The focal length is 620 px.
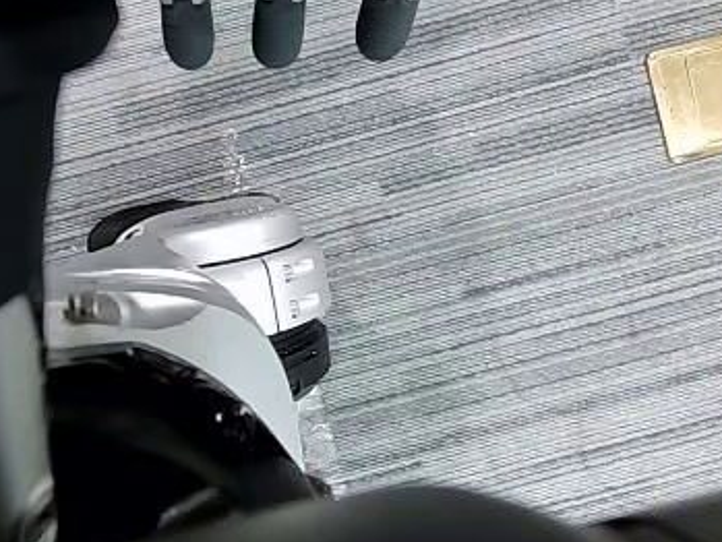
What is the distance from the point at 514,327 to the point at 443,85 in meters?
0.262

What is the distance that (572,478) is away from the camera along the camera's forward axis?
738mm

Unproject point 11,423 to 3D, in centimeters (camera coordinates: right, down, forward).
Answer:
(-4.0, 1.8, 6.8)

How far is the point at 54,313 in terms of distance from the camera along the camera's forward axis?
19.3 cm

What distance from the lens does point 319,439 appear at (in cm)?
68.8

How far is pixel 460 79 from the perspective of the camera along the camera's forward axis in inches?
25.72

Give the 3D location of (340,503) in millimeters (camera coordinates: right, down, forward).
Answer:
(-3, 25, 70)

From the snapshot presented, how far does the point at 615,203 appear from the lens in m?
0.700

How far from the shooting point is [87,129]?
593 mm

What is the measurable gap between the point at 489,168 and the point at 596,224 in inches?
4.91

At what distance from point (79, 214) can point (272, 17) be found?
0.475 m

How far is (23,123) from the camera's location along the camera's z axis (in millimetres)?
54

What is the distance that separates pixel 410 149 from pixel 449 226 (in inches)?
3.52

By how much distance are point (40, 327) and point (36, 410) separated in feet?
0.036

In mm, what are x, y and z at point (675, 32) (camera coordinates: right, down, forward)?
(312, -244, 681)

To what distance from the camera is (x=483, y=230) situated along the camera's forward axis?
68.2 centimetres

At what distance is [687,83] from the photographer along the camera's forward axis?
2.270 feet

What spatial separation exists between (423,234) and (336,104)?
162 millimetres
